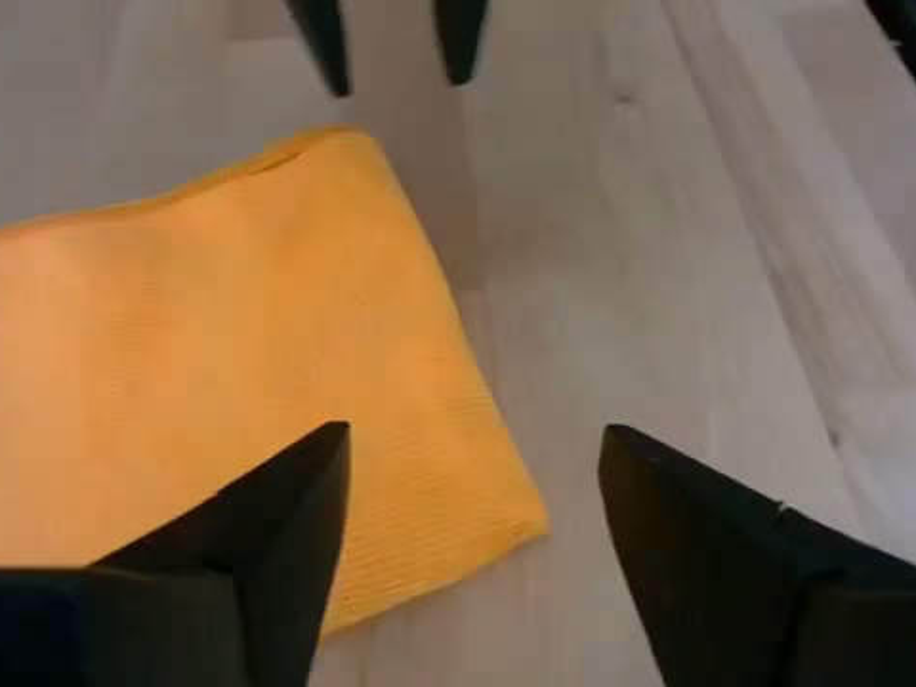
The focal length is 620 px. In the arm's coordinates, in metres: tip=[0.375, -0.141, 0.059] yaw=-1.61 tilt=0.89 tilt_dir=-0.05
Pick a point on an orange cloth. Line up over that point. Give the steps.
Orange cloth: at (69, 363)
Where the gripper would land: (457, 544)
Error right in the image ≈ -0.116 m
Error up in the image ≈ 0.052 m
Image right, in the arm's axes = (cos(yaw), sin(yaw)) = (cos(-1.61), sin(-1.61)) = (-0.039, -0.999)
Image up, in the arm's axes = (-sin(yaw), cos(yaw)) = (0.999, -0.039)
Move = error right × image right + error up × image up = -0.116 × (-0.039, -0.999) + 0.052 × (0.999, -0.039) = (0.056, 0.114) m
New position = tip + move = (0.375, -0.141) + (0.056, 0.114) = (0.431, -0.027) m
Length of the move = √(0.056² + 0.114²) = 0.127 m
Lined up before the move (within 0.02 m)? 0.127 ≥ 0.02, so no
